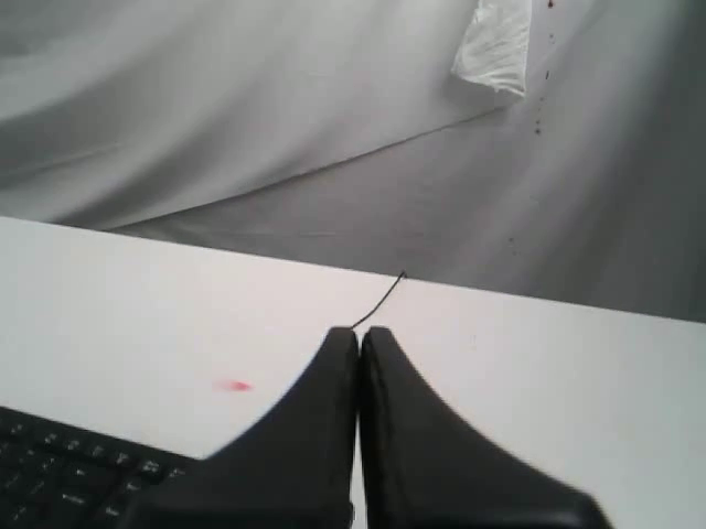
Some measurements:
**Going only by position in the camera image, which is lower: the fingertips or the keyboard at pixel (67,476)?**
the keyboard at pixel (67,476)

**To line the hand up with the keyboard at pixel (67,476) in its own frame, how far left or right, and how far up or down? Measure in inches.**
left by 6.8 inches and down by 6.9 inches

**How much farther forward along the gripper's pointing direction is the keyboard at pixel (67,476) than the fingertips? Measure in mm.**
about 164 millimetres

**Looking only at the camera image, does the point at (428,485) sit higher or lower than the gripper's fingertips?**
lower

